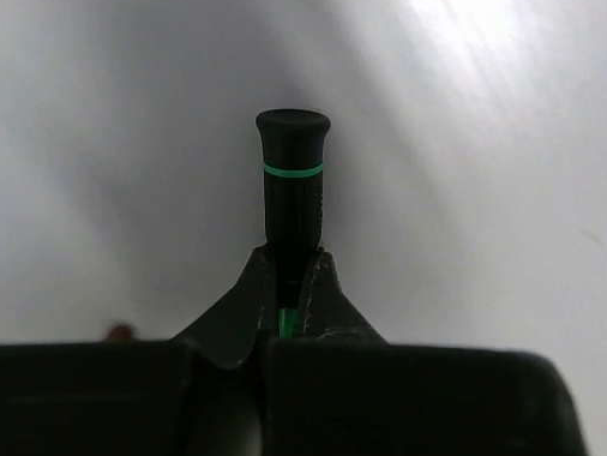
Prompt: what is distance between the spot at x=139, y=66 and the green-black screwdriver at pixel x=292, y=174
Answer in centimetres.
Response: 5.1

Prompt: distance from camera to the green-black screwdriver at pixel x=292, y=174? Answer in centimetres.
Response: 12.6

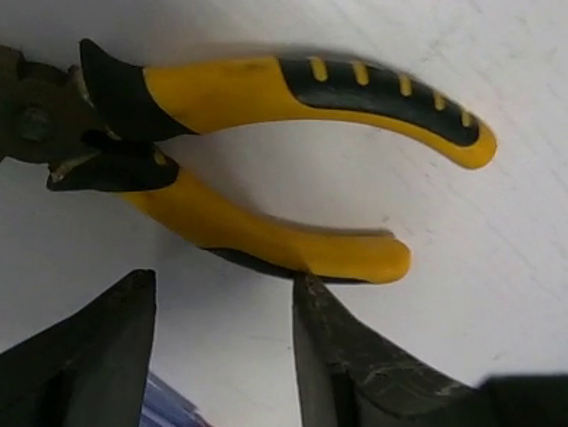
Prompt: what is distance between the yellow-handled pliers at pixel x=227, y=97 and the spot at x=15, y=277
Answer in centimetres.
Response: 7.5

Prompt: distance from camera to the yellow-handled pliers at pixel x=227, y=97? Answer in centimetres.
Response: 11.3

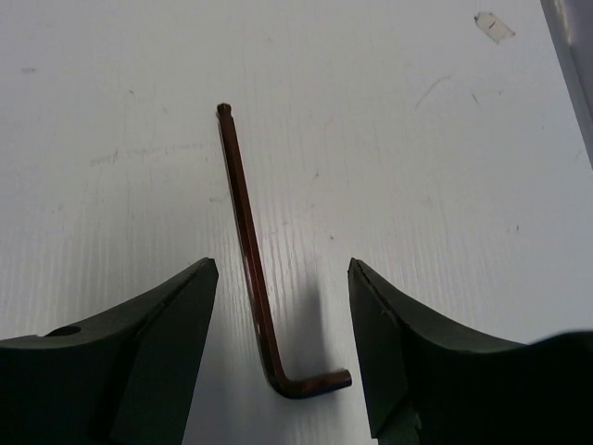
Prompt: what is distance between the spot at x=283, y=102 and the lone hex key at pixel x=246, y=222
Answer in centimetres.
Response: 7.9

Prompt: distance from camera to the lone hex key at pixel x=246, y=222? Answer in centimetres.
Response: 18.8

